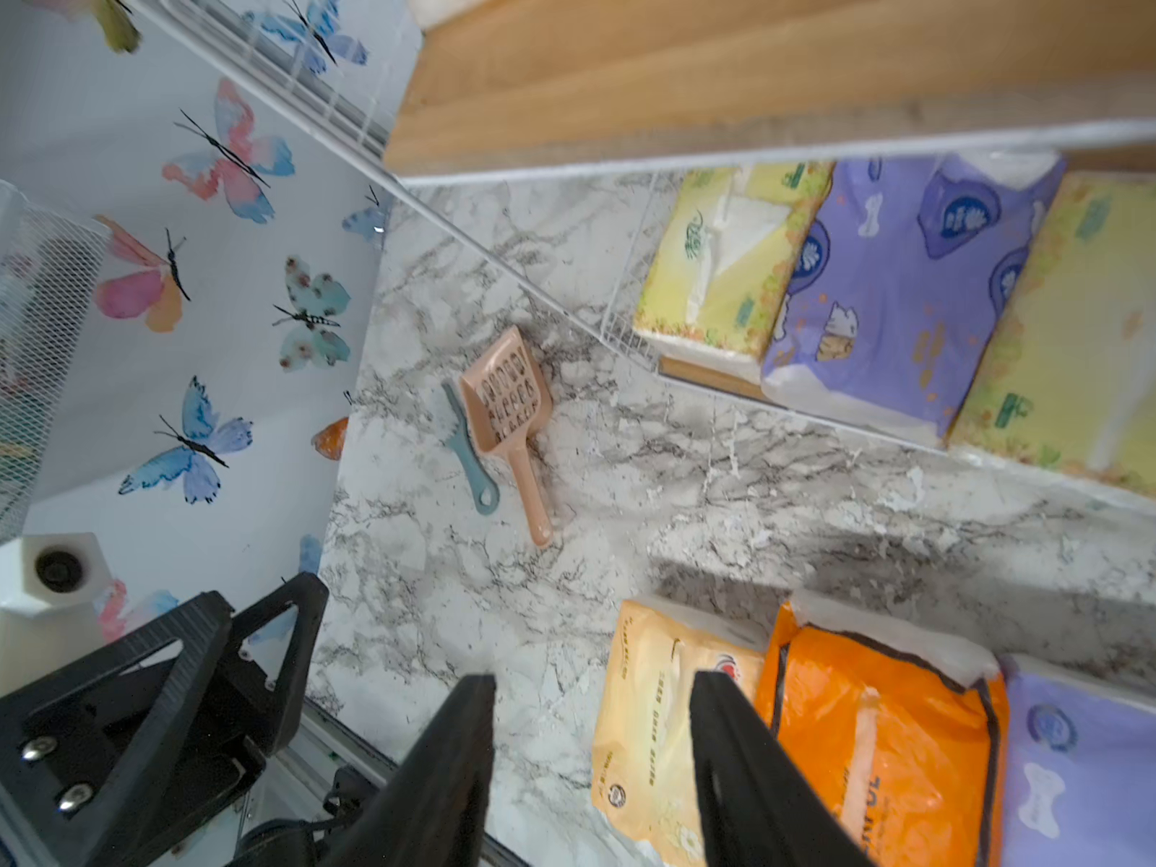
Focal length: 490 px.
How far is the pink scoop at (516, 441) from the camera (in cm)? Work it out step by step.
Actual size ≈ 19.2 cm
Edge pixels: (493, 343), (541, 548)
Size in the image = √((541 − 493)² + (548 − 343)²) = 211 px
Depth = focal length × actual size ÷ size in the image = 490 × 19.2 ÷ 211 = 44.6 cm
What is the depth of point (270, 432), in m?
0.645
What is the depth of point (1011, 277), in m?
0.216
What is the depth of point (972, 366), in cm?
21.8
